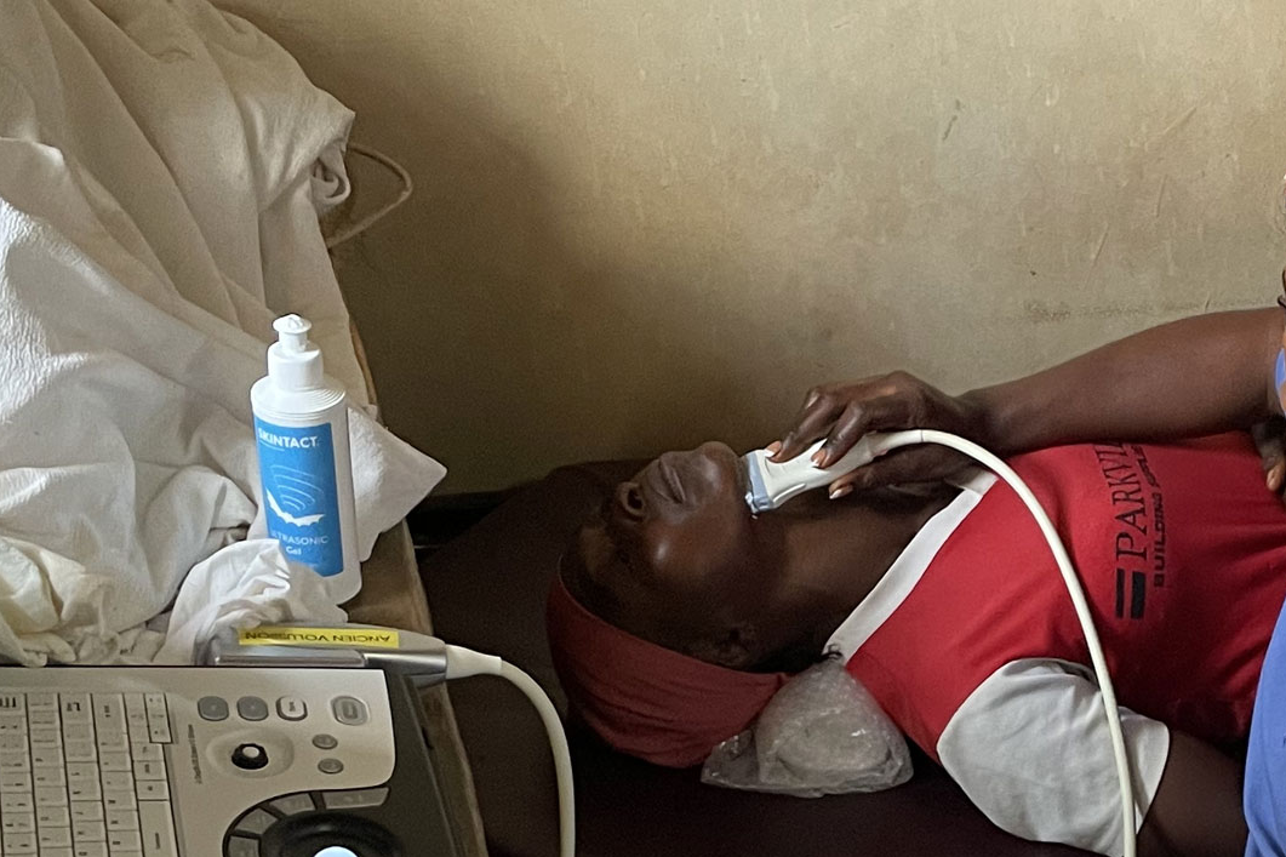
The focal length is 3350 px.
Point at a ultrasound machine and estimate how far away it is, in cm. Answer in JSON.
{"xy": [91, 793], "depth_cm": 194.6}
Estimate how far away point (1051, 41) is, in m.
3.061
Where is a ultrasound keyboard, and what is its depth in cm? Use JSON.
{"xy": [76, 839], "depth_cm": 190.4}
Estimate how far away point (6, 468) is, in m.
2.132
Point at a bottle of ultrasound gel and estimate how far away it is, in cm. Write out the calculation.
Position in the image: (306, 458)
Edges: (284, 320), (331, 589)
Apparent size = √((331 - 284)² + (589 - 320)²) = 273 px
Real size ≈ 17.6 cm
Distance from the camera = focal length · real size / apparent size = 3350 · 17.6 / 273 = 216.0 cm
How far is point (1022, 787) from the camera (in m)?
2.629
